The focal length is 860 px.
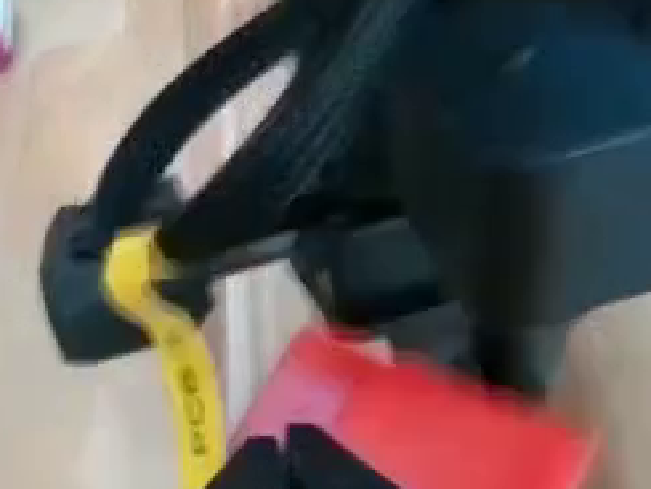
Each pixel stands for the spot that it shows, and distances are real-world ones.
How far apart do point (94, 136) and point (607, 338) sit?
0.210m

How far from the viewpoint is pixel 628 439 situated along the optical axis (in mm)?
235

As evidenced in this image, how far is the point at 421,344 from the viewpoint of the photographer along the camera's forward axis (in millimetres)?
200

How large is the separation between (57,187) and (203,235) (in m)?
0.197

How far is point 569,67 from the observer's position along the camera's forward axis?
0.411ft

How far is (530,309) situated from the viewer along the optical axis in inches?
5.16

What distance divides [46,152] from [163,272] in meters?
0.207

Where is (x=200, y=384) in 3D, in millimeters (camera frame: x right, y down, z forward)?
(-26, 29, 177)

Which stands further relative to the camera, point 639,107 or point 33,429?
point 33,429

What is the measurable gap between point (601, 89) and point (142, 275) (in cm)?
8.8

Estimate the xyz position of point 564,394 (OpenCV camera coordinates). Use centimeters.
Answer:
(6.4, 4.2, 24.6)

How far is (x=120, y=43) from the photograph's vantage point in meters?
0.383

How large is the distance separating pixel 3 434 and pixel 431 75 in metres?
0.207

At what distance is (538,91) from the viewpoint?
4.87 inches

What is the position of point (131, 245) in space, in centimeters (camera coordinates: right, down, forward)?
(-3.9, 0.0, 16.9)

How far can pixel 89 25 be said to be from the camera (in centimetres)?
39.7

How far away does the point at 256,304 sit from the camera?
28.4 centimetres

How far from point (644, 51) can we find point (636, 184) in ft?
0.060

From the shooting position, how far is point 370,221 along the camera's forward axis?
0.601ft
